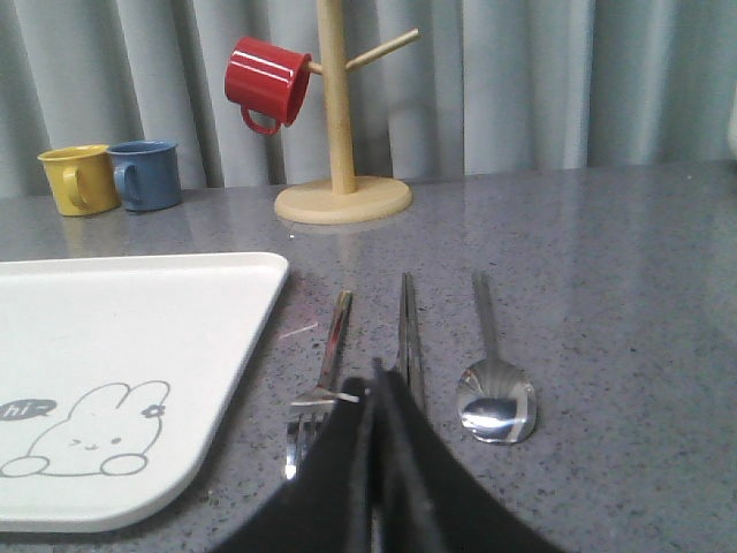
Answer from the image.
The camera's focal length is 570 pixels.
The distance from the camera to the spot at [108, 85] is 0.699 m.
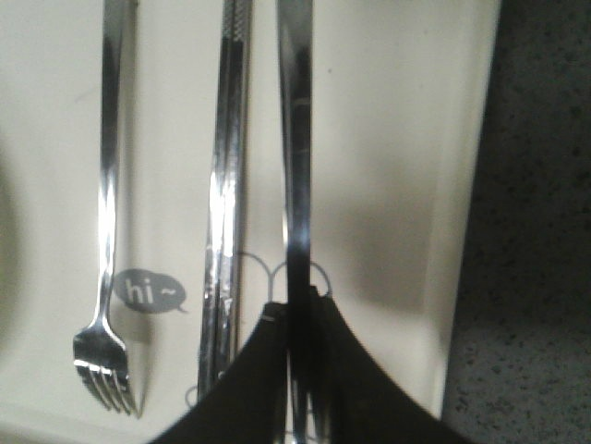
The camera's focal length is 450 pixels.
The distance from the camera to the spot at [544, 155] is 0.138 m.
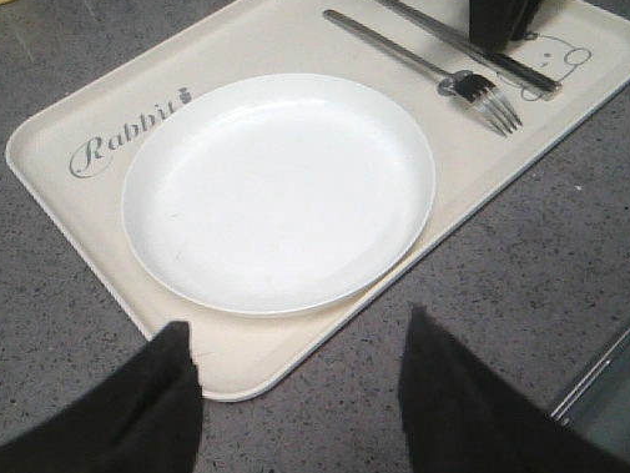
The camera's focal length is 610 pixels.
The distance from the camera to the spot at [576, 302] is 0.314 m.
